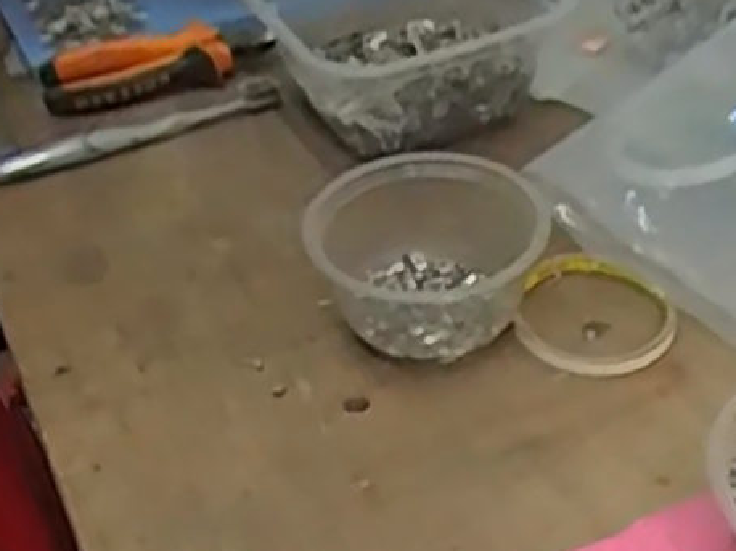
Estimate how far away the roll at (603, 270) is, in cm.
61.6
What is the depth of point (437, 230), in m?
0.57
